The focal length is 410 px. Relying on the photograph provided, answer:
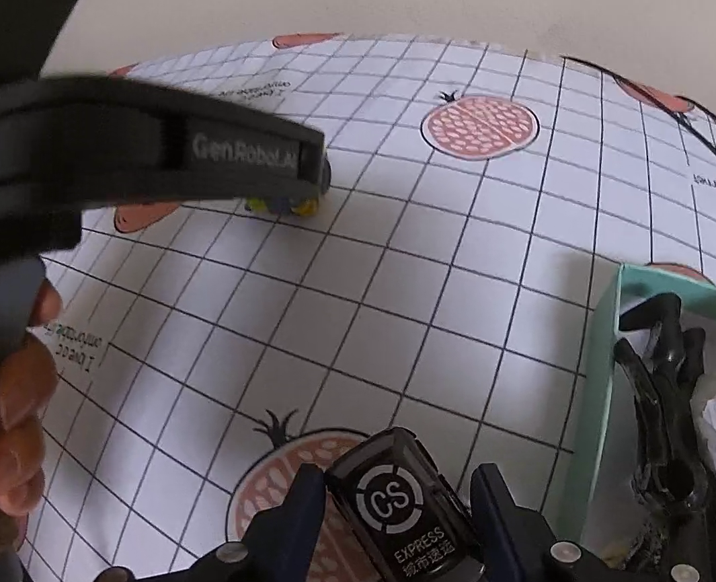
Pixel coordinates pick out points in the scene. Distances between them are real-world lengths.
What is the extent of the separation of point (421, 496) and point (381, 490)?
11 mm

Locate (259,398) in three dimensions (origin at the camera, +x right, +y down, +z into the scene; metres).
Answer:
(-0.038, 0.040, 0.152)

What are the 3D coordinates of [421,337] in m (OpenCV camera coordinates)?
(0.024, 0.017, 0.153)

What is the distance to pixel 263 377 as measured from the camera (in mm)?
156

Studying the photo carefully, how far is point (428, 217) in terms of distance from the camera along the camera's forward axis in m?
0.184

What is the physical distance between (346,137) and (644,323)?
18.2 centimetres

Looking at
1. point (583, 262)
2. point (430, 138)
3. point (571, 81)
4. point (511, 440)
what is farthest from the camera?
point (571, 81)

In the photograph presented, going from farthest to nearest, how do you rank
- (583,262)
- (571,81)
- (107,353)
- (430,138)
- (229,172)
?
(571,81), (430,138), (107,353), (583,262), (229,172)

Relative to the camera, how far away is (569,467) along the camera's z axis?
117 millimetres

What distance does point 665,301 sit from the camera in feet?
0.343

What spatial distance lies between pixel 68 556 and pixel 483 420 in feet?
0.639

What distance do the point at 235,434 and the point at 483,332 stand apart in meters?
0.101

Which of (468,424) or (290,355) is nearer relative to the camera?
(468,424)

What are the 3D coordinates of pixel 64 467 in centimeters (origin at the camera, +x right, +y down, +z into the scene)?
(-14.6, 7.6, 15.1)

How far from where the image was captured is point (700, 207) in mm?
166

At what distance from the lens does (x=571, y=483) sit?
10.8cm

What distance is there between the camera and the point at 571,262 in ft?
0.524

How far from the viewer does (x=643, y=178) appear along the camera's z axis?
0.592 feet

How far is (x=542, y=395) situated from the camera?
0.434ft

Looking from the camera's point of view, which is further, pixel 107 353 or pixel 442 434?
pixel 107 353

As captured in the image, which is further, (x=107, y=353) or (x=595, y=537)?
(x=107, y=353)

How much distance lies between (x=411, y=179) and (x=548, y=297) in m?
0.089

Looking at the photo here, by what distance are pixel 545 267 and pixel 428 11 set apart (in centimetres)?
29.8
